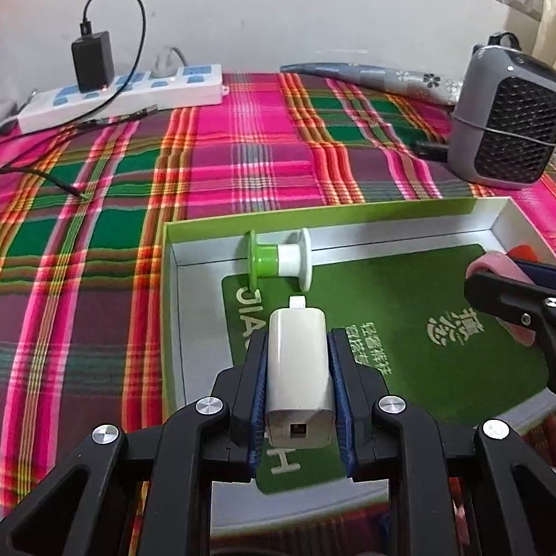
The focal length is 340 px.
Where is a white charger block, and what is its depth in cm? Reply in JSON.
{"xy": [300, 413], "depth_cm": 9.0}
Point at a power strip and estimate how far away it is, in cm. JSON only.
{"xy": [192, 85], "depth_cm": 32.1}
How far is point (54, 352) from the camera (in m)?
0.145
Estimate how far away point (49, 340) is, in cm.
14.9
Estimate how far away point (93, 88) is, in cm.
30.6
